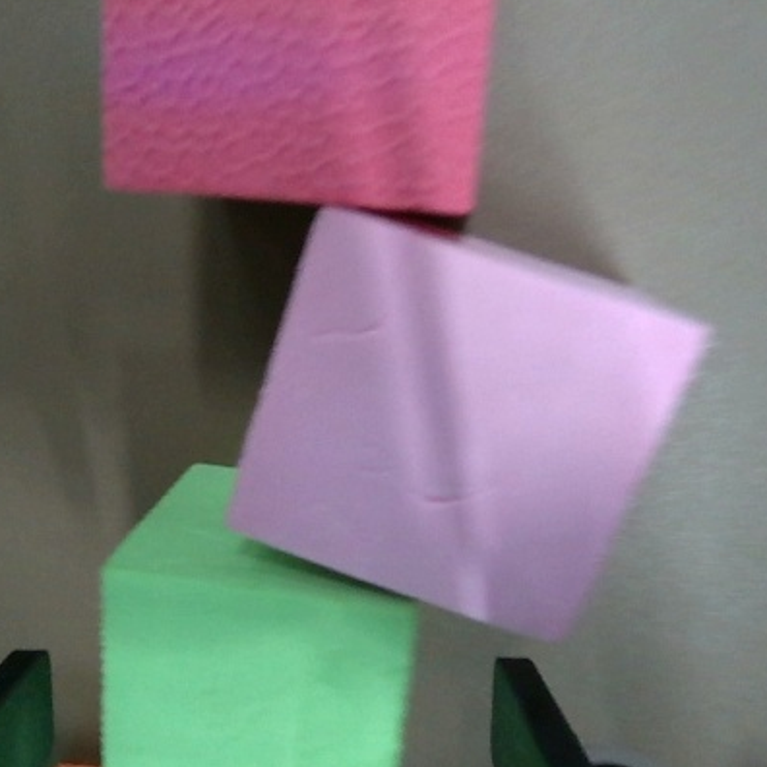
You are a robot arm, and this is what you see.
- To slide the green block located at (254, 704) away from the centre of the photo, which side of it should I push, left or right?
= right
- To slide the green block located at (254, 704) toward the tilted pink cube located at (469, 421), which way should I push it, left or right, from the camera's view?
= right
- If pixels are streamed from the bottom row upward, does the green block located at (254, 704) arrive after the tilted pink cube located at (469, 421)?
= no
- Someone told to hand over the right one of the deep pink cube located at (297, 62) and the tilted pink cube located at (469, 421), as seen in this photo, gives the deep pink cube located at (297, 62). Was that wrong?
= yes
